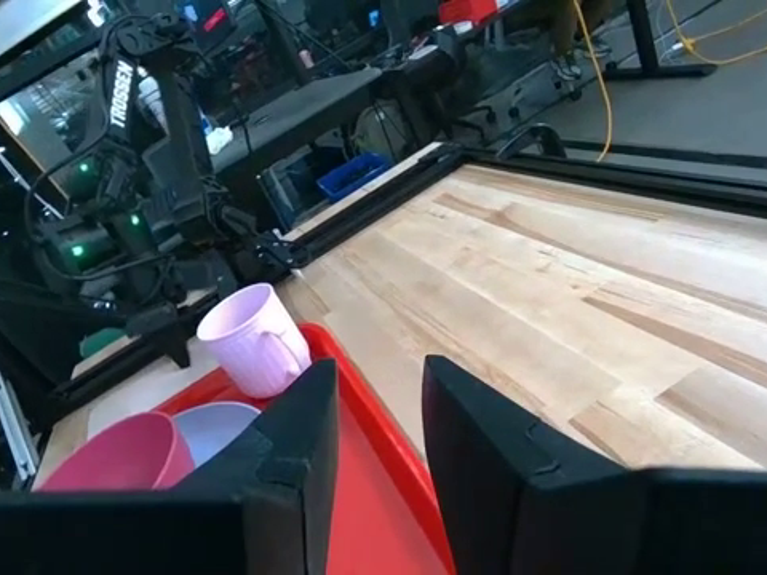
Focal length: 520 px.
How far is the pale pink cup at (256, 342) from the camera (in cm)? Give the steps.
Physical size ≈ 7.9 cm
Edges: (224, 368), (289, 317)
Size in pixels = √((289 − 224)² + (368 − 317)²) = 83 px
Distance from the camera = focal length × physical size ÷ size in pixels = 520 × 7.9 ÷ 83 = 49.5 cm
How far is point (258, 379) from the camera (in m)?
0.496
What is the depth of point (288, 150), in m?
1.124
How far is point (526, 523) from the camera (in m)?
0.059
